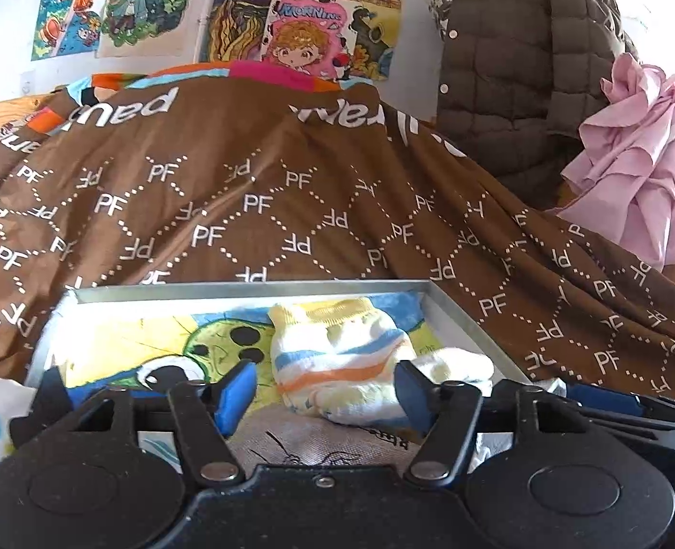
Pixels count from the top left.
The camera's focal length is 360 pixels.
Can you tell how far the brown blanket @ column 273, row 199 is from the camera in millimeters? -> 414
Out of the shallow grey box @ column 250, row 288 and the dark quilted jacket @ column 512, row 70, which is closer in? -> shallow grey box
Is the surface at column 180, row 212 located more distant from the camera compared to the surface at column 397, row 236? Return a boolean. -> false
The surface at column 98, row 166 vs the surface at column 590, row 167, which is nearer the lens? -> surface at column 98, row 166
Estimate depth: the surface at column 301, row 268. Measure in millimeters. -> 374
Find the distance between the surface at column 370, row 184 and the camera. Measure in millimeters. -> 471
